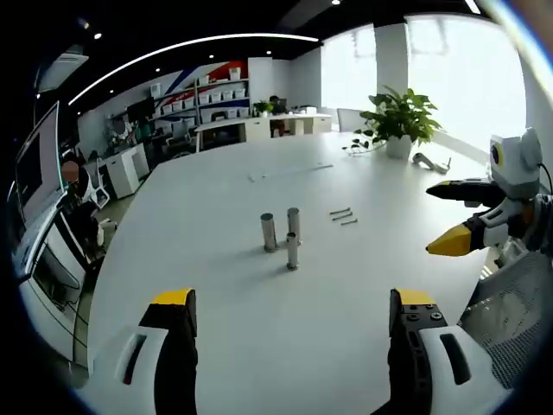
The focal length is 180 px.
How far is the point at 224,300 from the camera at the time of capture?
0.224m

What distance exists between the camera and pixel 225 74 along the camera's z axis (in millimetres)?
4009

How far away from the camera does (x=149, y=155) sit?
333.8cm

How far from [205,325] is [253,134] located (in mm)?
3002

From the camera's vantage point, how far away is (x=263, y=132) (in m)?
2.828

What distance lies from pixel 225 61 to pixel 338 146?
5426mm

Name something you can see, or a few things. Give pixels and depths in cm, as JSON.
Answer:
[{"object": "pins", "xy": [292, 248], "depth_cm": 24.5}]

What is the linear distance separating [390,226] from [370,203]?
95 mm

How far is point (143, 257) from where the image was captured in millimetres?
281

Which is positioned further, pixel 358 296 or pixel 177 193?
pixel 177 193

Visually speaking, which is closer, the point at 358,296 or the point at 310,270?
the point at 358,296

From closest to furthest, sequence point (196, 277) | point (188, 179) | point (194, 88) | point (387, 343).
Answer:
point (387, 343), point (196, 277), point (188, 179), point (194, 88)

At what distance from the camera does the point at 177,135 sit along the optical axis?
400.9 cm

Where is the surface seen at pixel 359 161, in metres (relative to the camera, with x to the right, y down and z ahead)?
(0.291, -0.206, 0.695)

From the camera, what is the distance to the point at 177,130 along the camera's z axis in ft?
13.020

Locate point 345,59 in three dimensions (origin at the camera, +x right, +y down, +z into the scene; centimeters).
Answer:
(122.4, -326.8, 278.2)

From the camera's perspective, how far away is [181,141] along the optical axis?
12.806 feet

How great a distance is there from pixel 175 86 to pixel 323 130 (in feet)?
14.517
